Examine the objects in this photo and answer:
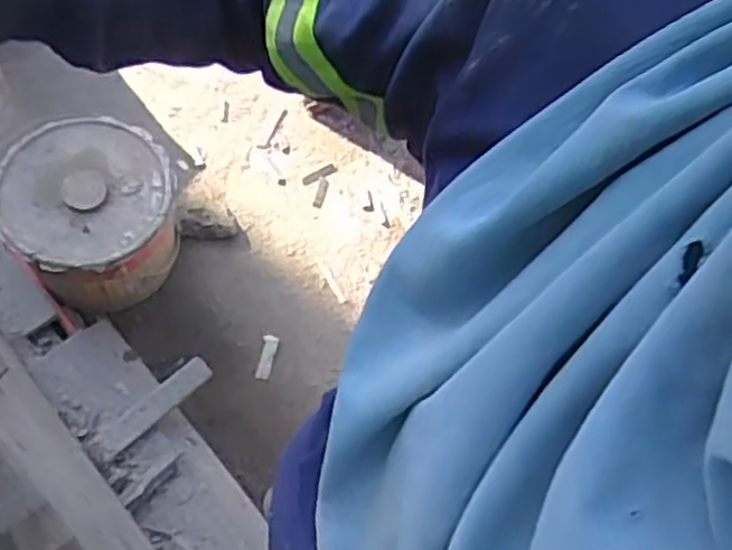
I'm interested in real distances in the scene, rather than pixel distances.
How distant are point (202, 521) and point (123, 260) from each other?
0.468 metres

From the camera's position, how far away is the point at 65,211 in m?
1.361

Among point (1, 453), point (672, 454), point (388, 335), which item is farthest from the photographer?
point (1, 453)

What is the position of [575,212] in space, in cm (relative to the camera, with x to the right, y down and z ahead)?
(5.7, -1.7, 22.0)

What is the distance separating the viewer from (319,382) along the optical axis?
1519 mm

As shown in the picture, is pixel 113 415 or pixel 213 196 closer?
pixel 113 415

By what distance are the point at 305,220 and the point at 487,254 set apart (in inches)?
56.15

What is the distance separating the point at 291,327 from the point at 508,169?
1343 millimetres

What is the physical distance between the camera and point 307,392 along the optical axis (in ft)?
4.945

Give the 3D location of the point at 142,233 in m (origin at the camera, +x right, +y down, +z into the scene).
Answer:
(-0.382, -0.071, 1.377)

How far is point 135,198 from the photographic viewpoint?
139.1 cm

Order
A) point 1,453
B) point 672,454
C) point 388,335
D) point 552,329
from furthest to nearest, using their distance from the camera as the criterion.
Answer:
point 1,453
point 388,335
point 552,329
point 672,454

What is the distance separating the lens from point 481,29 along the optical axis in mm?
263

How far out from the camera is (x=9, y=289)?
1.486 metres

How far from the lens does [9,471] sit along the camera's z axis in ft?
4.223

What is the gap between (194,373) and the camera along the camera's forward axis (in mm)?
1404

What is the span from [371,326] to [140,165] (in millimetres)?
1207

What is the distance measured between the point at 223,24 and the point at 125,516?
3.575 ft

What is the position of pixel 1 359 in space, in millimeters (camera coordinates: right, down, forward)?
(-625, 144, 1375)

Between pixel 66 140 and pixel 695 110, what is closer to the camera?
pixel 695 110

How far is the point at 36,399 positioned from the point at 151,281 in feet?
0.947

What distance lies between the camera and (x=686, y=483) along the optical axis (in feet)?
0.619

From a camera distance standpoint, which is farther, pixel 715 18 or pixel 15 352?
pixel 15 352
